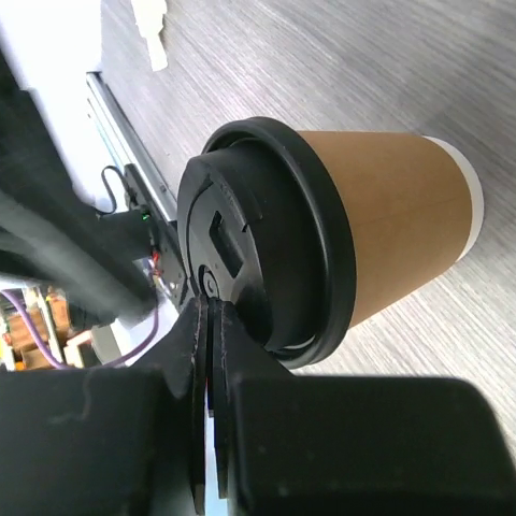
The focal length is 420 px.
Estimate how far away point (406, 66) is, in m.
0.179
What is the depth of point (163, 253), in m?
0.507
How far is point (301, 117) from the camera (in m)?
0.246
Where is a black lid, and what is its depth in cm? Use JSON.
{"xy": [267, 244], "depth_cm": 11.5}
